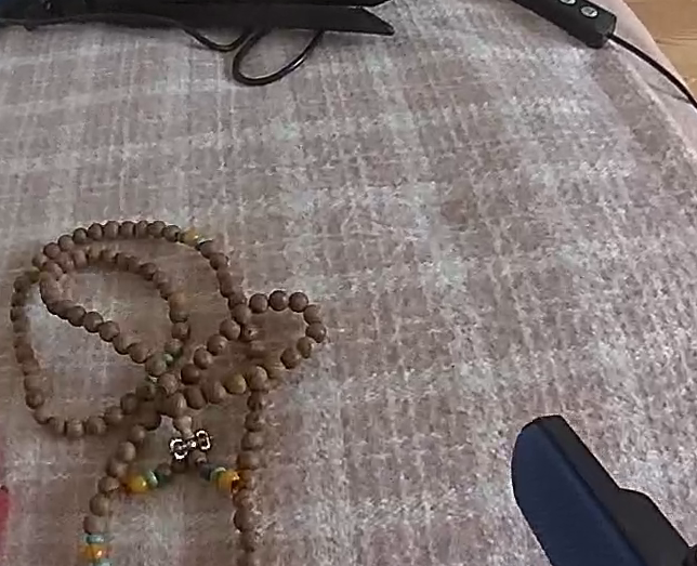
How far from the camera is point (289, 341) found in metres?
0.216

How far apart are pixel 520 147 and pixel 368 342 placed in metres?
0.109

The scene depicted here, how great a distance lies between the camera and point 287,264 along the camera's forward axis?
9.21 inches

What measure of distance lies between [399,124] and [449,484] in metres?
0.152

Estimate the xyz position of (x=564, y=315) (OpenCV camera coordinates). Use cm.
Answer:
(7.3, 1.2, 21.7)

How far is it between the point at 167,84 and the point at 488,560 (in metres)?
0.243

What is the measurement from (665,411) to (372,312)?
10.4 cm

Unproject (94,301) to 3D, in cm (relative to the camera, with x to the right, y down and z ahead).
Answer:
(-9.0, 0.8, 22.7)

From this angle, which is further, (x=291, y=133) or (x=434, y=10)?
(x=434, y=10)

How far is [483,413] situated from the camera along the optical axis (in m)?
0.200

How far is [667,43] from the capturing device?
86.1 centimetres

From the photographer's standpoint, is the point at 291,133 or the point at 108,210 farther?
the point at 291,133

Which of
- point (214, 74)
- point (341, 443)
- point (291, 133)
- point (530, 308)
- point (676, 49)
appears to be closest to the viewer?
point (341, 443)

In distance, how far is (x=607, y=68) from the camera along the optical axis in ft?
0.975

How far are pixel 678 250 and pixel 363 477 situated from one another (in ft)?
0.469

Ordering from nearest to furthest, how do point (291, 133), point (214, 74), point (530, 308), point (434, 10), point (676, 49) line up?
point (530, 308), point (291, 133), point (214, 74), point (434, 10), point (676, 49)

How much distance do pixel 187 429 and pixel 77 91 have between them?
0.191m

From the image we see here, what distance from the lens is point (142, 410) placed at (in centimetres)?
19.9

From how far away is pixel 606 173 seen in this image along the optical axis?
0.255 m

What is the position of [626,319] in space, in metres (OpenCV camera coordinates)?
(0.096, 0.014, 0.216)

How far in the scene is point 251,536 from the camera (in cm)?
17.4

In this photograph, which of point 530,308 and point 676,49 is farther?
point 676,49

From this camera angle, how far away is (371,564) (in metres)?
0.175
